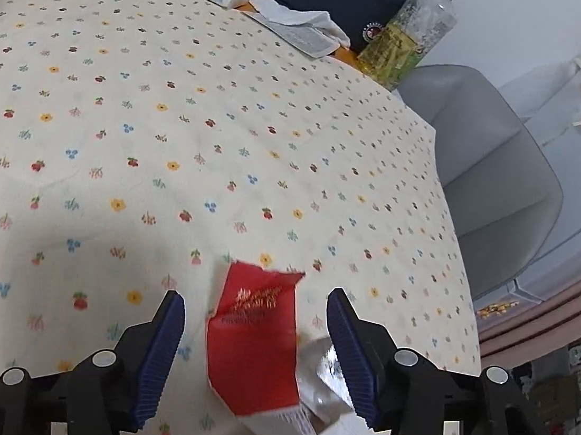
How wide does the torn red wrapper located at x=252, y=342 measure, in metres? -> Something like 0.04 metres.
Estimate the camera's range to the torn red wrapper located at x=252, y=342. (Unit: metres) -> Around 0.15 metres.
